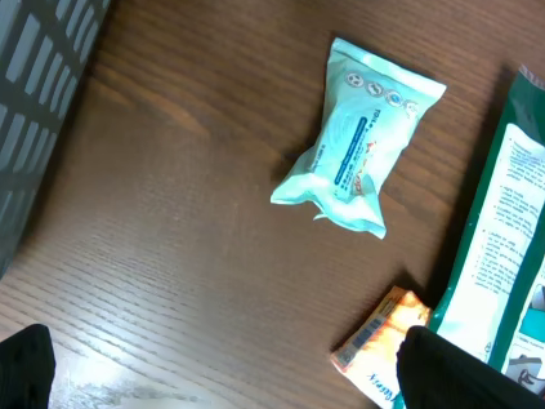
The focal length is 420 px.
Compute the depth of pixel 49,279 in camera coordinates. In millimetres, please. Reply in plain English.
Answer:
The estimated depth of pixel 49,279 from the camera is 281 millimetres.
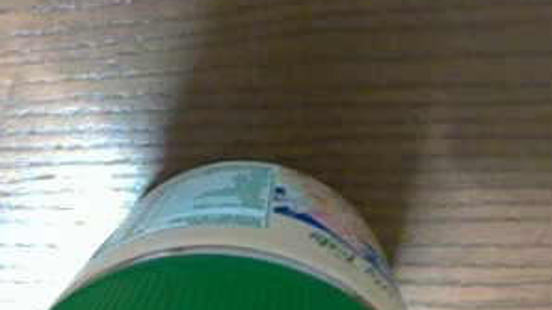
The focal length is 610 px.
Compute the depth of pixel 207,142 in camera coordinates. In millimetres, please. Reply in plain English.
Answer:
The estimated depth of pixel 207,142 from the camera is 139 millimetres.
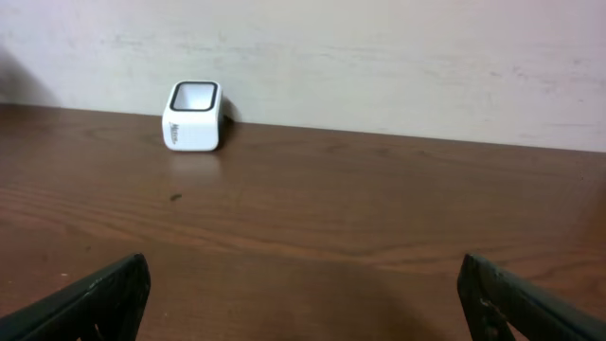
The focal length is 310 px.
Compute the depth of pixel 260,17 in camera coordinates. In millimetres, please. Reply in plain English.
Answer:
The estimated depth of pixel 260,17 from the camera is 536 millimetres.
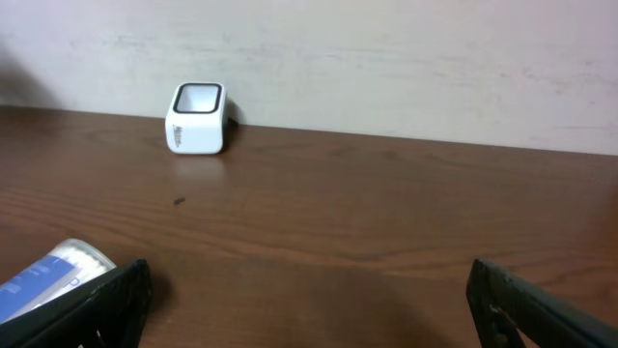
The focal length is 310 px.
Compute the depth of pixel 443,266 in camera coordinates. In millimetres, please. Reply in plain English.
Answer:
The estimated depth of pixel 443,266 from the camera is 328 millimetres.
